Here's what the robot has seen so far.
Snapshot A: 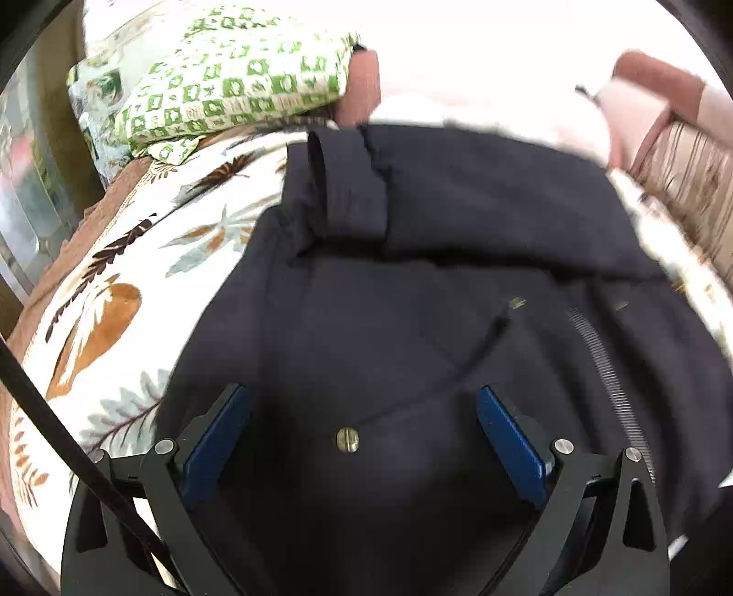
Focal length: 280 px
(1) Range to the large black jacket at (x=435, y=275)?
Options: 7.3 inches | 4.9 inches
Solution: 7.3 inches
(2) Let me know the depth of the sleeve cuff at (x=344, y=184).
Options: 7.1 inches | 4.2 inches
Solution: 7.1 inches
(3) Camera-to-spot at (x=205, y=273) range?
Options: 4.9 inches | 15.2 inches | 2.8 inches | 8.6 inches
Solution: 8.6 inches
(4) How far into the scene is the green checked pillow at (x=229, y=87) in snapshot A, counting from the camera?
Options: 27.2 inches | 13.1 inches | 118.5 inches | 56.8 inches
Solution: 13.1 inches
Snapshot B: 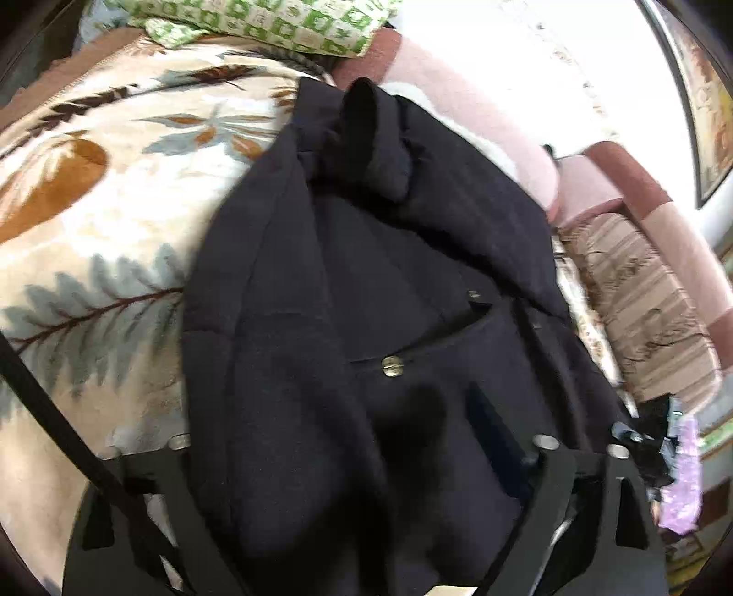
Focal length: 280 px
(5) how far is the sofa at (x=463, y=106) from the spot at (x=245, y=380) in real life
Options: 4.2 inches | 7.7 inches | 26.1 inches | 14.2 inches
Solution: 26.1 inches
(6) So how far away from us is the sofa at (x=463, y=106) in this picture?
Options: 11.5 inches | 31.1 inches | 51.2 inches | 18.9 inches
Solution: 18.9 inches
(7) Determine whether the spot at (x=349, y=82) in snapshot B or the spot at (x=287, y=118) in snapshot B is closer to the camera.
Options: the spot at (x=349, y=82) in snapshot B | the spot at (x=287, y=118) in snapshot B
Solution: the spot at (x=287, y=118) in snapshot B
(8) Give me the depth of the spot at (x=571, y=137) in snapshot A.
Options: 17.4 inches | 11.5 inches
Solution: 17.4 inches
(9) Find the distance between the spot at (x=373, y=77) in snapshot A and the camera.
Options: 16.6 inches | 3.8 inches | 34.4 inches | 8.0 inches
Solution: 16.6 inches
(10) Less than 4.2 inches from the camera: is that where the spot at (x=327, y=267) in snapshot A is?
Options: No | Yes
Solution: No
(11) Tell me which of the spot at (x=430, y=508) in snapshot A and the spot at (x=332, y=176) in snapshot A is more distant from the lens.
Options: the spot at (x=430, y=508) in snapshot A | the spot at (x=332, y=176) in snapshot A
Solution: the spot at (x=332, y=176) in snapshot A
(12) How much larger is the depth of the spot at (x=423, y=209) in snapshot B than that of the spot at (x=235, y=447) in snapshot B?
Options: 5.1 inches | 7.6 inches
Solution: 5.1 inches
